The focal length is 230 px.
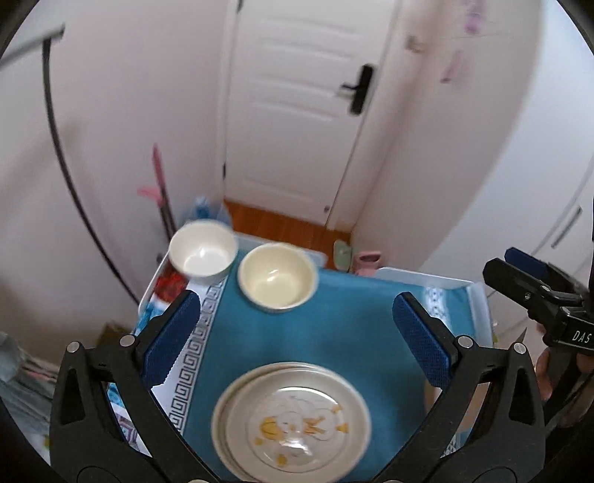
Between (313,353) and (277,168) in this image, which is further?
(277,168)

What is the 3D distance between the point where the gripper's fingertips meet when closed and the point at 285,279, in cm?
24.4

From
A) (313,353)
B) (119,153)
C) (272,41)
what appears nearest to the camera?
(313,353)

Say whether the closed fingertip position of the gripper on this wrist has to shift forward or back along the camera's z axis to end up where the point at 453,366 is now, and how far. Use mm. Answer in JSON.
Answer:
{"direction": "back", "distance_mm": 75}

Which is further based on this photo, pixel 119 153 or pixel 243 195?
pixel 243 195

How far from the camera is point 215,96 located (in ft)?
3.163

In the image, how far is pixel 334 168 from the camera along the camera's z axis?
119.7cm

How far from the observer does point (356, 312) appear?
39.6cm

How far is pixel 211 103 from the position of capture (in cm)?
95.4

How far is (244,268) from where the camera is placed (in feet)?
1.128

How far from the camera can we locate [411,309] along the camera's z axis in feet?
0.293

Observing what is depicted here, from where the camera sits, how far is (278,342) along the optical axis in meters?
0.331

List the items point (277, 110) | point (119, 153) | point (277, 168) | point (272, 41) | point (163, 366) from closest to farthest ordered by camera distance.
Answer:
point (163, 366), point (119, 153), point (272, 41), point (277, 110), point (277, 168)

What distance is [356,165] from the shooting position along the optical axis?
3.840 ft

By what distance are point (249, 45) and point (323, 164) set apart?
75.0 centimetres

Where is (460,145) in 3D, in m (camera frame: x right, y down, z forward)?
(0.472, -0.247, 0.499)

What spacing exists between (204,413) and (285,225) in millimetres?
1358

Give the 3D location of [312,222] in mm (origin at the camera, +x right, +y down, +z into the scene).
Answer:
(106, -59, 1487)

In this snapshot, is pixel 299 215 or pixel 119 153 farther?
pixel 299 215

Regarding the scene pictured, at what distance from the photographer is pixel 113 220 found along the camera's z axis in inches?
22.66

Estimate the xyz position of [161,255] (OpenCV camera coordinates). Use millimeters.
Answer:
(-639, 110, 947)

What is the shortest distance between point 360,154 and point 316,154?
0.234 meters

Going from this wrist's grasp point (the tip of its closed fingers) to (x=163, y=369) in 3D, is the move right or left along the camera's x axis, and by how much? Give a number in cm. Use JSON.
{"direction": "left", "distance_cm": 5.1}

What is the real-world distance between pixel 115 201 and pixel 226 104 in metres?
0.754

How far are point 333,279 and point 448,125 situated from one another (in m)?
0.626

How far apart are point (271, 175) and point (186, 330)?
1.248m

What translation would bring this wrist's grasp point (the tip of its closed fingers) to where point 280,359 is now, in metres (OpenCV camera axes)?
(-0.023, 0.161, 0.180)
